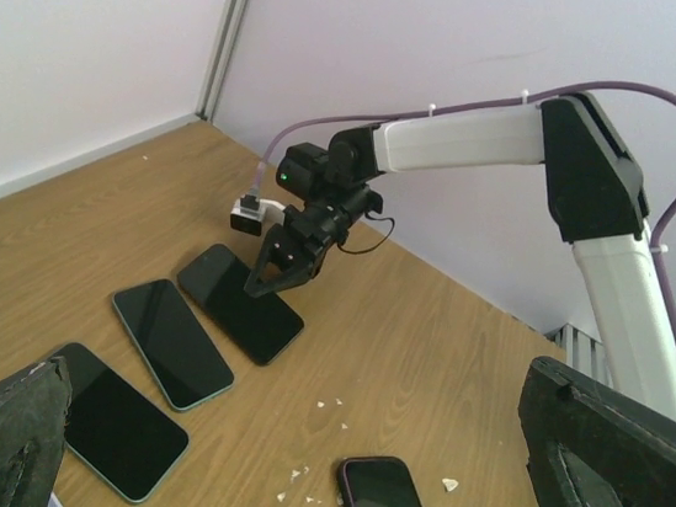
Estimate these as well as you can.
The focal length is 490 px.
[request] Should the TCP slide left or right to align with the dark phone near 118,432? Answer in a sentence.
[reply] The lateral correction needed for the dark phone near 118,432 is to the left.
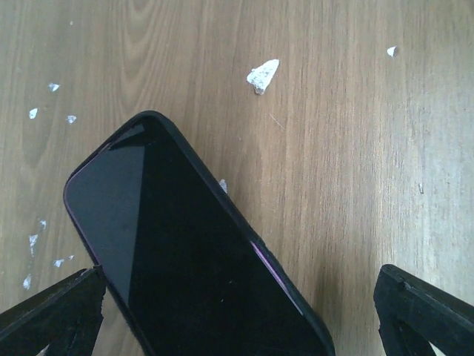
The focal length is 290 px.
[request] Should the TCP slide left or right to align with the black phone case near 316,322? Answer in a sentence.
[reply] The lateral correction needed for the black phone case is to the right.
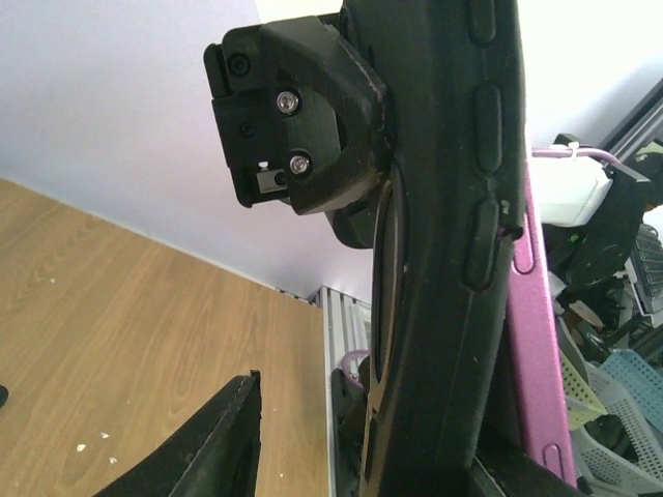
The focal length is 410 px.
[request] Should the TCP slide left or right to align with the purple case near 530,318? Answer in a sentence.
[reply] The lateral correction needed for the purple case is to the right.
